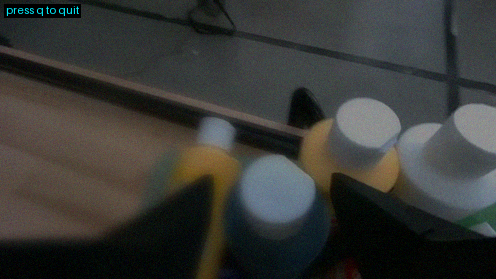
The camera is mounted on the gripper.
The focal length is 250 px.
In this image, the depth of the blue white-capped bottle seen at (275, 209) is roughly 3in.
